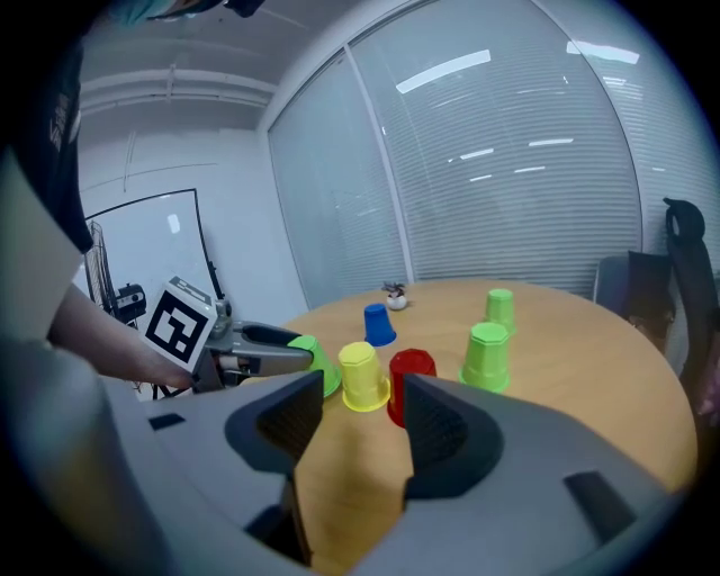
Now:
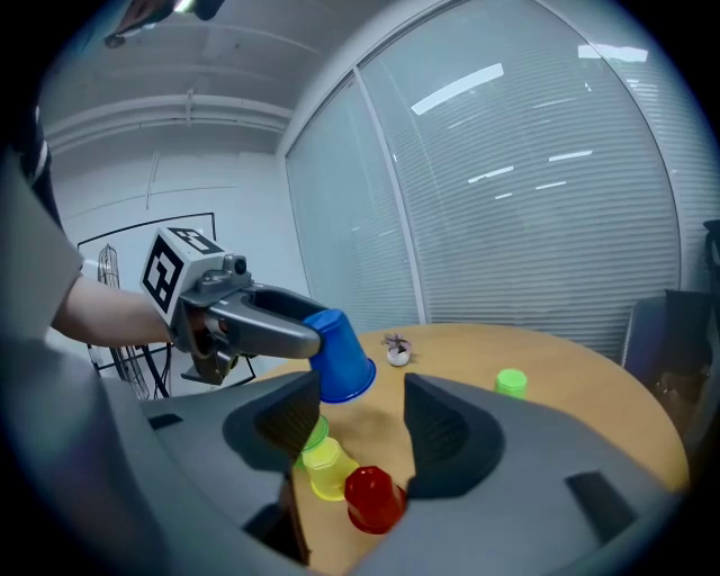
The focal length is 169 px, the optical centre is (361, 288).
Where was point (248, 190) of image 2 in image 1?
[229, 166]
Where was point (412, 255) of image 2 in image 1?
[400, 221]
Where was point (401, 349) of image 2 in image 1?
[400, 292]
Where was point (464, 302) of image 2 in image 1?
[448, 261]
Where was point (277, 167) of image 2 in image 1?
[259, 142]
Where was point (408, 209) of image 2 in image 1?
[397, 179]
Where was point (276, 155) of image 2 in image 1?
[257, 131]
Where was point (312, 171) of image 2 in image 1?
[298, 145]
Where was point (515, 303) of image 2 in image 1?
[494, 260]
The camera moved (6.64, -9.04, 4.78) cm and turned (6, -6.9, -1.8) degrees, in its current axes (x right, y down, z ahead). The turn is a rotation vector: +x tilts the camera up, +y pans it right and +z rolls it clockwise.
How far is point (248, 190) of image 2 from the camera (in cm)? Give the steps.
In image 1: (229, 166)
Lens distortion: too large to triangulate
Depth ≈ 140.6 cm
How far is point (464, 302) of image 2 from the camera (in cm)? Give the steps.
In image 1: (448, 261)
Lens distortion: too large to triangulate
Depth ≈ 63.0 cm
